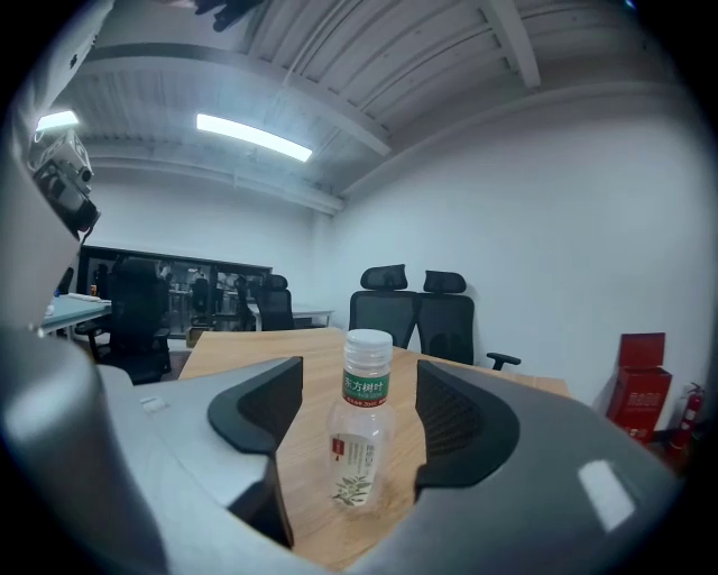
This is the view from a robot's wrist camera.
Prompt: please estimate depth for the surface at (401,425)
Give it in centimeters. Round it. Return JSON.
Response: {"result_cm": 22}

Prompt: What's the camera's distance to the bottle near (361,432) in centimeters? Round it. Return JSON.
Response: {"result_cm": 9}

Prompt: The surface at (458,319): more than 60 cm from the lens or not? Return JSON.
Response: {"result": true}

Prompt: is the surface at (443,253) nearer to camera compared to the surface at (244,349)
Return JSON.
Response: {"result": false}

